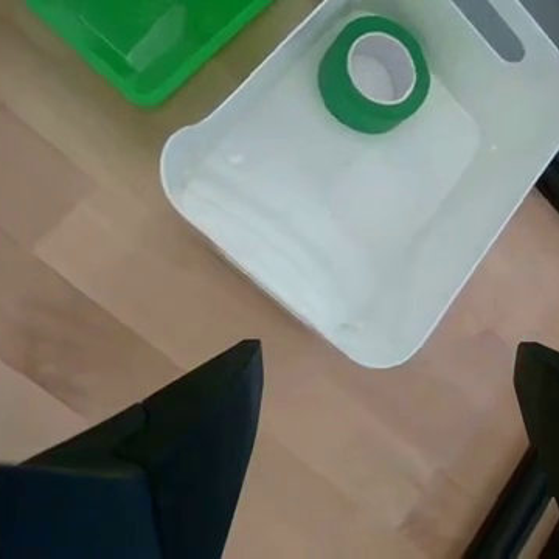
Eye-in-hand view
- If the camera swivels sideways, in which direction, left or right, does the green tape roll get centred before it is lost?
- Right.
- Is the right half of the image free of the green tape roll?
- No.
